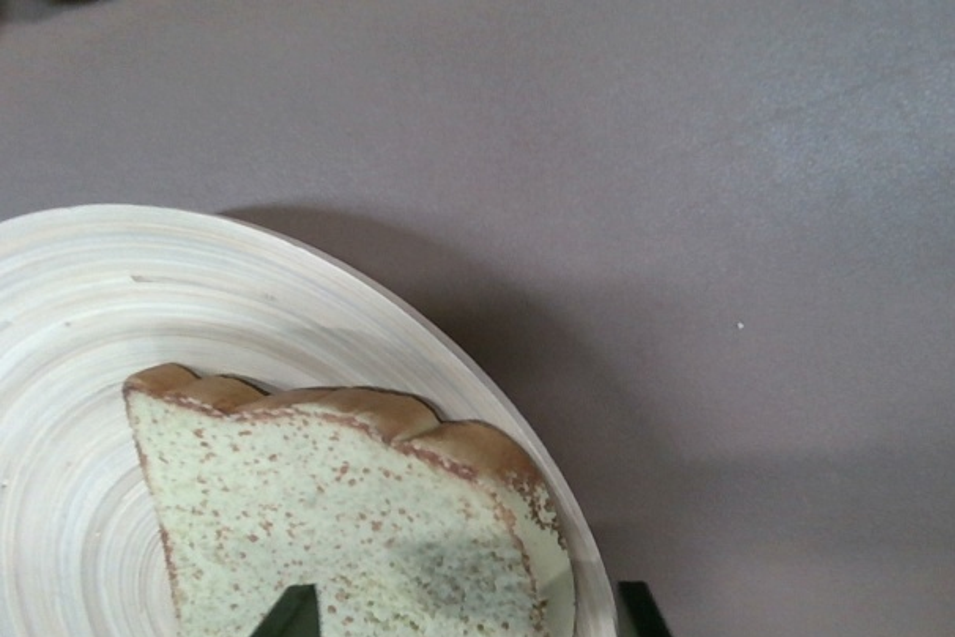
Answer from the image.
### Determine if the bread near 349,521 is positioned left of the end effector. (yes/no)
Yes.

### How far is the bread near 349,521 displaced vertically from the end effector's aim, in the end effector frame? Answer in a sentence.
Jog 2.5cm up.

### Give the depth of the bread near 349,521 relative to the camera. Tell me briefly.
About 15.6cm from the camera.

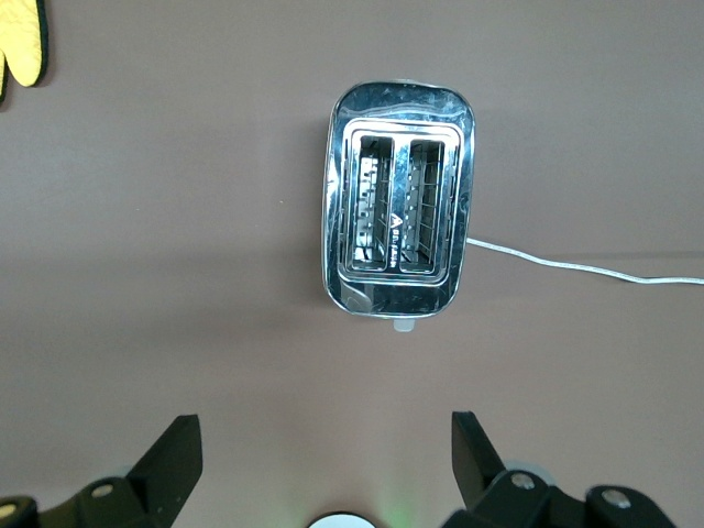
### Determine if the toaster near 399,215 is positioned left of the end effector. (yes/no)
No.

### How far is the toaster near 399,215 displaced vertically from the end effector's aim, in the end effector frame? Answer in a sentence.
Jog 7.9cm up.

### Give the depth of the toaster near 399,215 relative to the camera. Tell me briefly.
About 44.6cm from the camera.

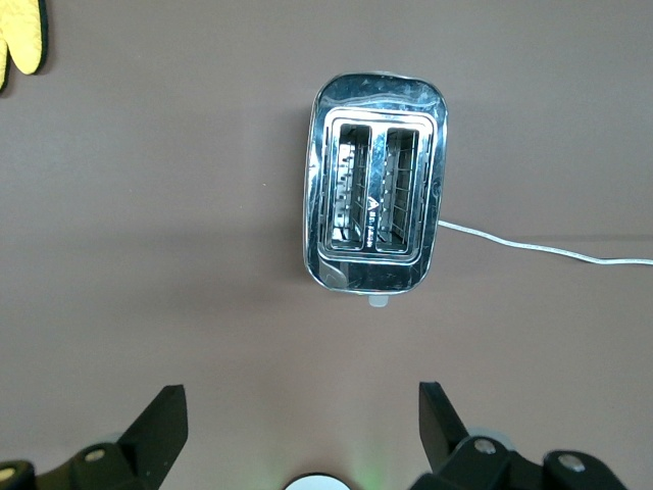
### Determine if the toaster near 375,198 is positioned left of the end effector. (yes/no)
No.

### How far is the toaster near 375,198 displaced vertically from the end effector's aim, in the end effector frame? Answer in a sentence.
Jog 8.0cm up.

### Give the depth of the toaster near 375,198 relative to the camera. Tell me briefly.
About 44.3cm from the camera.

